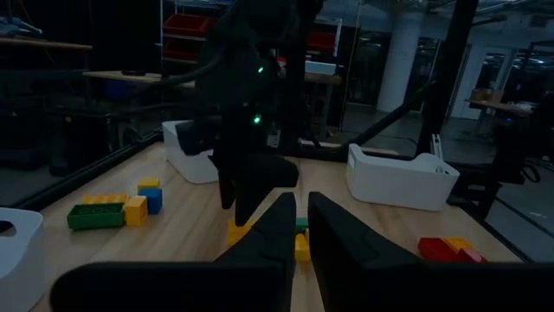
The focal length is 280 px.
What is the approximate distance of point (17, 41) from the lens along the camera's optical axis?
8.850 ft

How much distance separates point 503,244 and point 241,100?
1.605 feet

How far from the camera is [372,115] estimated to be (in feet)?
15.56

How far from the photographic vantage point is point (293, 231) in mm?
77

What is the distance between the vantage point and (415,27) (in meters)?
4.49

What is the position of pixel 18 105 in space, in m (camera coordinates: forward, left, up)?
(2.244, 2.104, 0.434)

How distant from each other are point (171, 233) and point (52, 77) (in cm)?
334.6

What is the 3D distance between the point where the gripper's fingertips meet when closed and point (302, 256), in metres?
0.27

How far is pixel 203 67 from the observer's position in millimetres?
254

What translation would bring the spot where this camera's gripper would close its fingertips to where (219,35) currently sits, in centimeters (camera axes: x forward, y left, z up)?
(14.4, 6.4, 13.1)

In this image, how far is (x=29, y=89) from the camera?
8.733 ft

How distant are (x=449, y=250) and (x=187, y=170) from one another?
45.2 centimetres

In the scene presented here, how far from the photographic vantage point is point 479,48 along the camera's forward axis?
451.5cm

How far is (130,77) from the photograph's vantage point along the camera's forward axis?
286.4 cm

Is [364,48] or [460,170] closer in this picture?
[460,170]

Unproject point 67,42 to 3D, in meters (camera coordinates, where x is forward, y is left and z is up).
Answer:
(3.080, 2.351, 1.297)

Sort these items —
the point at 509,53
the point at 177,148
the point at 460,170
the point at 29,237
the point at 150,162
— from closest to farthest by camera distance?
the point at 29,237 → the point at 177,148 → the point at 150,162 → the point at 460,170 → the point at 509,53

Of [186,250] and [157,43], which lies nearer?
[186,250]

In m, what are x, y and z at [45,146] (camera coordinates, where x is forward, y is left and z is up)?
(2.347, 1.975, 0.109)

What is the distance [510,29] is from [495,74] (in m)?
0.68

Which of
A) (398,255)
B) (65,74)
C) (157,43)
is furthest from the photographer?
(157,43)

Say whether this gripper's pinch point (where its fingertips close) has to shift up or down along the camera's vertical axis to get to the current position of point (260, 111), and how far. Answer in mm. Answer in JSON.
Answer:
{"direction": "up", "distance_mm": 73}

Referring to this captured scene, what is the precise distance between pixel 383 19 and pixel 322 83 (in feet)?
7.72

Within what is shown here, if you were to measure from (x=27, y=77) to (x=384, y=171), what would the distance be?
11.131 ft

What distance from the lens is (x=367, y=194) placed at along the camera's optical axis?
1.779 ft

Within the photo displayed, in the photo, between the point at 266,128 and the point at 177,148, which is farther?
the point at 177,148

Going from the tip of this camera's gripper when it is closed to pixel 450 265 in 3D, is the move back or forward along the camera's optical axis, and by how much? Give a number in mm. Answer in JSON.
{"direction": "back", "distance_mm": 74}
